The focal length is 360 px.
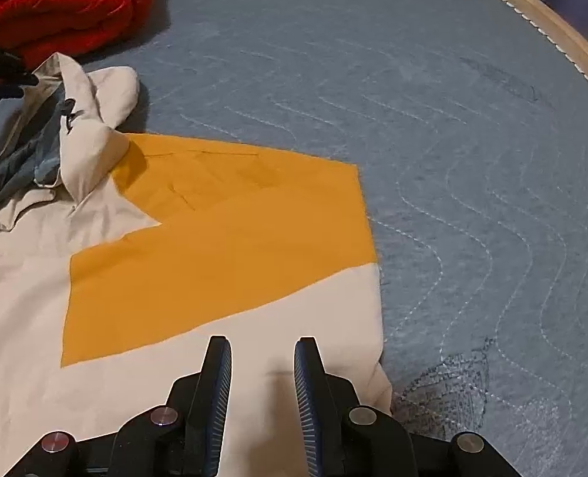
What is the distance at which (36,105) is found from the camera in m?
0.370

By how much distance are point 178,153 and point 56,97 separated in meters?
0.244

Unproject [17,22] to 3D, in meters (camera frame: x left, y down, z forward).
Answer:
(0.393, -0.327, 0.343)

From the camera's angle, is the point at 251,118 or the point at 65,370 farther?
the point at 251,118

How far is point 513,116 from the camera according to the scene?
14.62 inches

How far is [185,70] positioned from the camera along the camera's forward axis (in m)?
0.420

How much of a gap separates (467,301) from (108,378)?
10.41 inches

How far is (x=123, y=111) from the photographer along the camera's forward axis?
0.329 metres

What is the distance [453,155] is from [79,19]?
20.64 inches

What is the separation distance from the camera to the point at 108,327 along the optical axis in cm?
21.8

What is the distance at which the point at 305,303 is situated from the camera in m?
0.237

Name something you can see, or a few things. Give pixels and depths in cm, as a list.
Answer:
- grey quilted bed (493,146): 34.2 cm
- folded red blanket (34,0): 32.1 cm

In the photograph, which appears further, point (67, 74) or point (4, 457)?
point (67, 74)

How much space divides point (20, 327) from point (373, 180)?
1.058 feet

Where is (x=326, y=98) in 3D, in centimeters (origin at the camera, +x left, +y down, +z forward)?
(-3.8, -15.3, 37.7)

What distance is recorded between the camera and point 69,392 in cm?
19.9

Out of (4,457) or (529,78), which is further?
(529,78)

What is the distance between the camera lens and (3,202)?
277 millimetres
